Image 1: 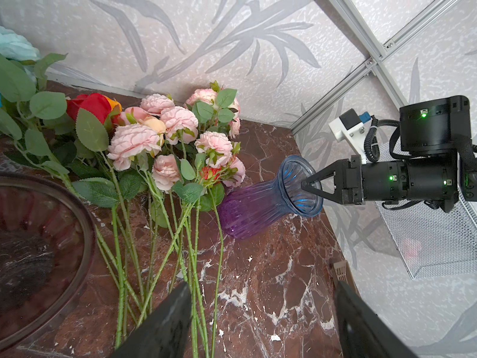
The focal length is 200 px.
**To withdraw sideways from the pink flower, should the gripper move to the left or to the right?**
Right

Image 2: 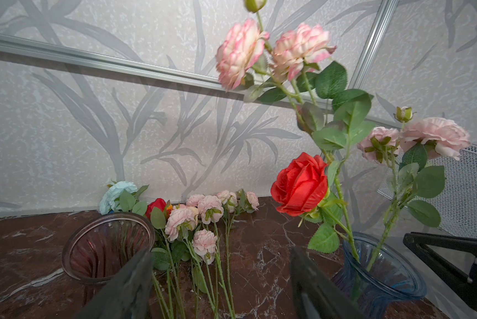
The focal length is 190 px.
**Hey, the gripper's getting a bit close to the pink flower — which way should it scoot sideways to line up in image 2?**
Right

